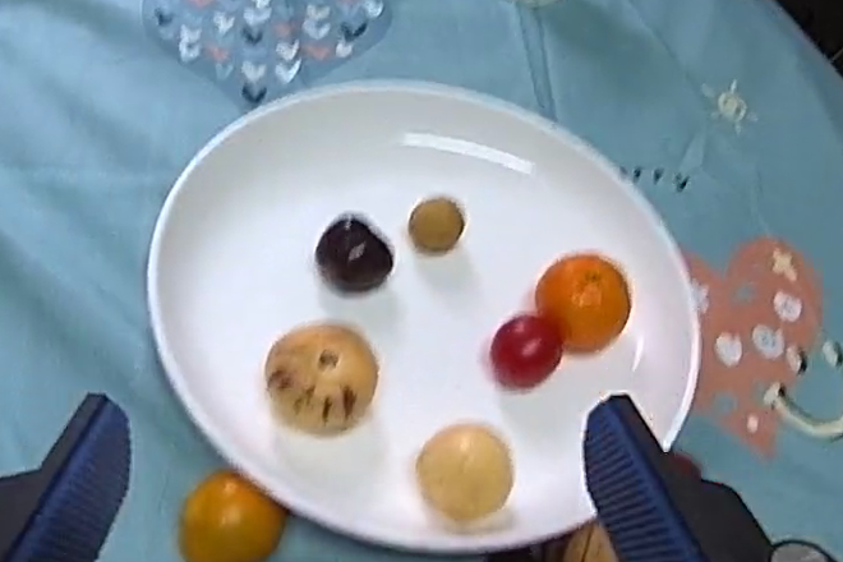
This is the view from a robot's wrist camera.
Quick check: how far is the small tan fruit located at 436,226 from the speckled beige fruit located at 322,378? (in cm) 11.2cm
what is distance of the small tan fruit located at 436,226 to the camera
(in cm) 38.0cm
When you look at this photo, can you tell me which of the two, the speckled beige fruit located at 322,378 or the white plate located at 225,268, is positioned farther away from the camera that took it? the white plate
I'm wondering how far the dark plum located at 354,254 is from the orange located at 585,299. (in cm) 10.6cm
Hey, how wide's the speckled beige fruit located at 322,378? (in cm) 4.4cm
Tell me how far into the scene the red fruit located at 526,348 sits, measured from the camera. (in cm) 33.0cm
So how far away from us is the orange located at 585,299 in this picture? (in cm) 34.0cm
